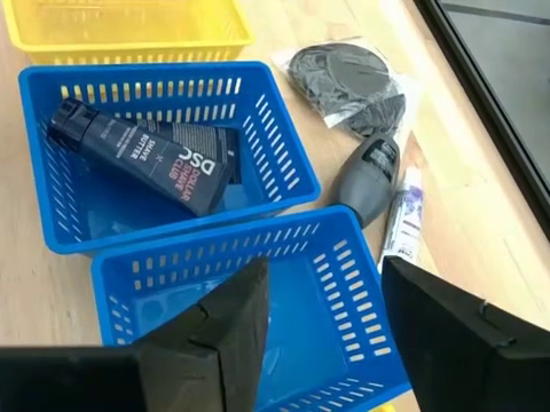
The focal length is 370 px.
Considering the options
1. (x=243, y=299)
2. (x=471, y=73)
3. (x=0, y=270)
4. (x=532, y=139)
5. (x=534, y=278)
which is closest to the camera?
(x=243, y=299)

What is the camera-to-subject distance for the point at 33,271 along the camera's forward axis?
21.9cm

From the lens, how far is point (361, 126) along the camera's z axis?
1.123ft

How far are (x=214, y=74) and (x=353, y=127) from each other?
14.3 cm

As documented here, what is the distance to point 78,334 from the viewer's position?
21.2 centimetres

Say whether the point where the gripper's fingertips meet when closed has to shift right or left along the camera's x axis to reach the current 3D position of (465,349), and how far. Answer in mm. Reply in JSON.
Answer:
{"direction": "right", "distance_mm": 19}

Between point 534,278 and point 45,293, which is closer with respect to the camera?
point 45,293

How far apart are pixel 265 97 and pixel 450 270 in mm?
213

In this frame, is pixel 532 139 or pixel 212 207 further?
pixel 532 139

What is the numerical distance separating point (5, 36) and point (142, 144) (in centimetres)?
16.1

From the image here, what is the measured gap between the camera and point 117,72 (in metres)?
0.228

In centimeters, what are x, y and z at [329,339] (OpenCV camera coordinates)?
(3.8, 9.2, 25.4)

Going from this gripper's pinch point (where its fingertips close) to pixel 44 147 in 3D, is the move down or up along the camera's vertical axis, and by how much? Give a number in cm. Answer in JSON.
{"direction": "up", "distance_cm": 5.0}

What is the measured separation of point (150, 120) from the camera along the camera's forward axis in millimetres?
260

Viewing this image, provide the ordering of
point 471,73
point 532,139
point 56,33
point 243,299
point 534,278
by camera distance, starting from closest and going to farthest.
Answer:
1. point 243,299
2. point 56,33
3. point 534,278
4. point 471,73
5. point 532,139

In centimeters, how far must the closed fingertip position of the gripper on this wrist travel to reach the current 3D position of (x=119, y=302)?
13.7

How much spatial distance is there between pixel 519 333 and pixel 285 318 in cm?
20.2

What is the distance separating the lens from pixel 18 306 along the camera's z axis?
20.9cm

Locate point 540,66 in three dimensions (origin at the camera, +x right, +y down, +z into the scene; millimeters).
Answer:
(1715, -900, 2323)

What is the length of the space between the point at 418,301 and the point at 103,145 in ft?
0.620

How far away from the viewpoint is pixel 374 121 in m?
0.347

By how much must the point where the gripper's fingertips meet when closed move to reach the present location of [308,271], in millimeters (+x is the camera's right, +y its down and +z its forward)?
(10, 29, 161)

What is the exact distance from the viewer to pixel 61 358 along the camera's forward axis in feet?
0.117

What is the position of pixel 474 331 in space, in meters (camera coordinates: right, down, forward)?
(0.034, 0.021, 0.061)

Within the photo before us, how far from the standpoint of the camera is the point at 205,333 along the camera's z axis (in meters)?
0.062

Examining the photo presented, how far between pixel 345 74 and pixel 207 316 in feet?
1.045

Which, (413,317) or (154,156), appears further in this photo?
(154,156)
